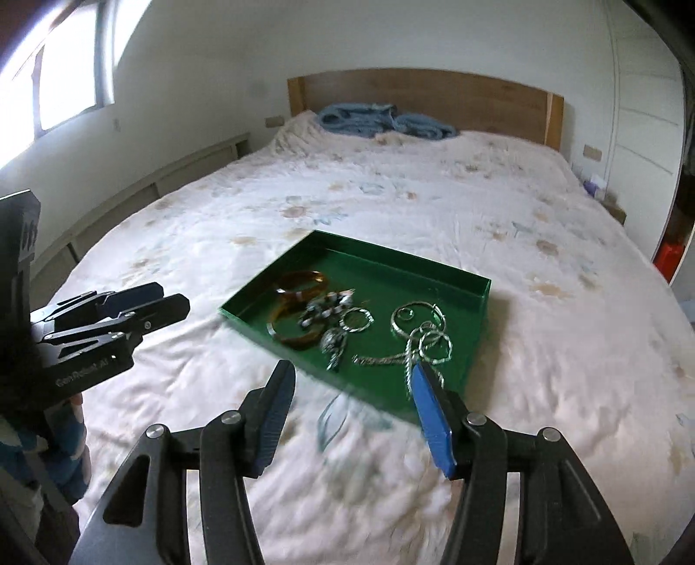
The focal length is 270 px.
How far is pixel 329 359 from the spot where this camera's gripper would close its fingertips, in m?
0.171

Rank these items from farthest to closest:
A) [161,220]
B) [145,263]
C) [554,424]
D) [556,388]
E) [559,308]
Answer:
[161,220] → [145,263] → [559,308] → [556,388] → [554,424]

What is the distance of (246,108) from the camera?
1.645 metres

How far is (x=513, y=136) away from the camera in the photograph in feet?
4.025

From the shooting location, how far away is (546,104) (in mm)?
1007

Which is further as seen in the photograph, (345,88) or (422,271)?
(345,88)

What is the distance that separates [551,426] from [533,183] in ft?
3.100

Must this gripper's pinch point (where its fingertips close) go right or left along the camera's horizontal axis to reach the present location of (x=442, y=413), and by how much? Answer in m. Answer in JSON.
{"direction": "right", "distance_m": 0.028}

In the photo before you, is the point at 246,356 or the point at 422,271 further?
the point at 422,271

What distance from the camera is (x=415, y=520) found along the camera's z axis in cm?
16.0

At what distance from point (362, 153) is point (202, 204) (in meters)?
0.733

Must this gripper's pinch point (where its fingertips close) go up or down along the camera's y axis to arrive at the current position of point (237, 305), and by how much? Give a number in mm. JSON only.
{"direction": "up", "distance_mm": 24}

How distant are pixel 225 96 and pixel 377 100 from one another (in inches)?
44.75

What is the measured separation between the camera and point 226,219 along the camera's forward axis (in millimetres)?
611

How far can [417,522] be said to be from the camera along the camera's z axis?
0.521ft

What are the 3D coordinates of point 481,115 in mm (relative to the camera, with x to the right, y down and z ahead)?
(776, -1105, 1232)

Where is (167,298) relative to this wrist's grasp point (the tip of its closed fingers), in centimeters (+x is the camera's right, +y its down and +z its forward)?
(-12.4, -3.5, 1.6)

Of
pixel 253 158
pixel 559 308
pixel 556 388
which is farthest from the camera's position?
pixel 253 158

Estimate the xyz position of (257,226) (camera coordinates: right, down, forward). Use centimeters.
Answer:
(-21.6, -15.6, 55.6)

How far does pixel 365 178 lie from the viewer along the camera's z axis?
777 mm

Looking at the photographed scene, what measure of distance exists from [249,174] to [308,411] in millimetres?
1037

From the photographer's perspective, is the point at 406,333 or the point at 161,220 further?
the point at 161,220

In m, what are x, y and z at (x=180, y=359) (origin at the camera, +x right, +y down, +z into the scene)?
(-0.231, 0.084, 0.295)

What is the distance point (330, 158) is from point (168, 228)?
0.730m

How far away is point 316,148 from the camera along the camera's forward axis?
4.019 feet

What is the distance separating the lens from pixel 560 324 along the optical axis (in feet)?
0.973

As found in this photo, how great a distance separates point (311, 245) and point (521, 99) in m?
1.694
